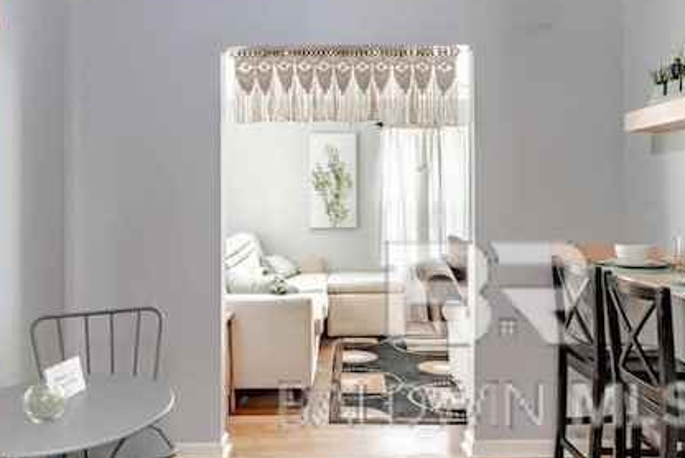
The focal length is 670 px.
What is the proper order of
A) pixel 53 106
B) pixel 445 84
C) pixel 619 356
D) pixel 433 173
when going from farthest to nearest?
pixel 433 173 > pixel 445 84 > pixel 53 106 > pixel 619 356

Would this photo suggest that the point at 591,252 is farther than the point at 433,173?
No

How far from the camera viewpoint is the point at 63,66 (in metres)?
3.23

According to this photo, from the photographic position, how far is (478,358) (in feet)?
11.4

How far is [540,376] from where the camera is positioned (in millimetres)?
3484

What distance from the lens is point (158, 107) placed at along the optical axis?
334cm

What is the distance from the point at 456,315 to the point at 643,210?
1.79m

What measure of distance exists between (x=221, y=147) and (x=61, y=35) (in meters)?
0.94

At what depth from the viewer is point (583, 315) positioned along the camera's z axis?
10.6 ft

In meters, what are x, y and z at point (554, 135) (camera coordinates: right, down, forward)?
(1.07, -0.47, 3.41)

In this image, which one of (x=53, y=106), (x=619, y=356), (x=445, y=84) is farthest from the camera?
(x=445, y=84)

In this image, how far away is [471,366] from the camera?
3505 mm

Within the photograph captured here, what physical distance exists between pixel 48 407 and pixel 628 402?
2015mm

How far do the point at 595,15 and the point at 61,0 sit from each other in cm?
265

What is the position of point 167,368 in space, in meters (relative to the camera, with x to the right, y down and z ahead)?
(-0.88, 0.70, 3.40)

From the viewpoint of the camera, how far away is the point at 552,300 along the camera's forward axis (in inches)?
136

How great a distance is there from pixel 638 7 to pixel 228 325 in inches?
114

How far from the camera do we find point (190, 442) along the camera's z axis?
342cm

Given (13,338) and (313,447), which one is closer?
(13,338)

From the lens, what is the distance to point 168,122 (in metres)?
3.35

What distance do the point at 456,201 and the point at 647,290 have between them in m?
5.06

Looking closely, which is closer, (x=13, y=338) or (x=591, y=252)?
(x=13, y=338)

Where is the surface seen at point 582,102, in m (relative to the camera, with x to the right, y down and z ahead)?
(1.21, -0.64, 3.40)
